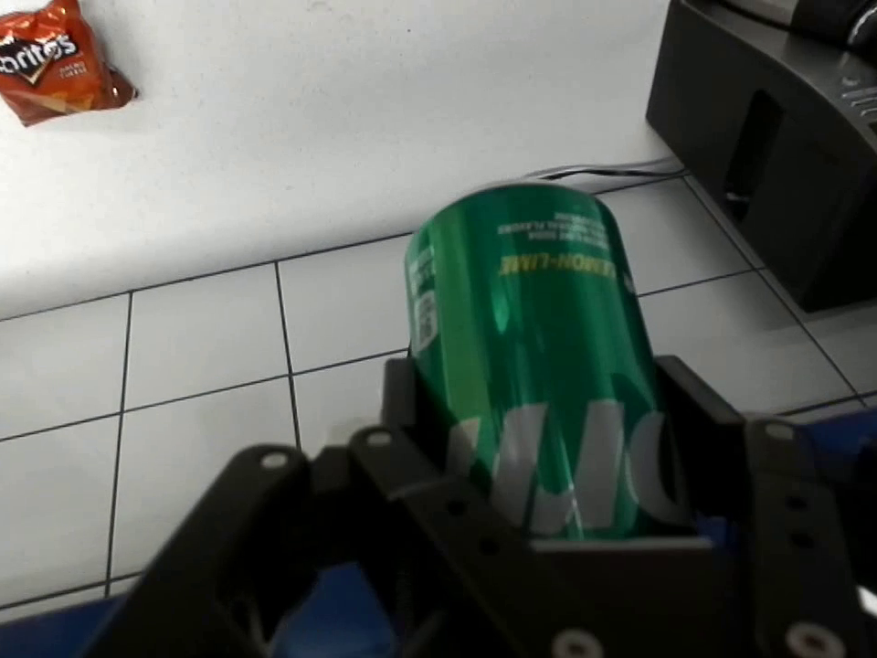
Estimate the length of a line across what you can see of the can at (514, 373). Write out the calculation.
Physical size ≈ 4.9 cm
Edges: (429, 394), (648, 342)
Size in pixels = √((648 - 429)² + (394 - 342)²) = 225 px
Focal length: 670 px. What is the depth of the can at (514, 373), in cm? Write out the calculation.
Depth = focal length · physical size / size in pixels = 670 · 4.9 / 225 = 14.6 cm
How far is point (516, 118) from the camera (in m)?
0.85
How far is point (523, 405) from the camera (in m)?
0.13
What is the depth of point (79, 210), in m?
0.81
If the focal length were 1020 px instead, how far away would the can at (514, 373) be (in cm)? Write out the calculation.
Depth = focal length · physical size / size in pixels = 1020 · 4.9 / 225 = 22.2 cm
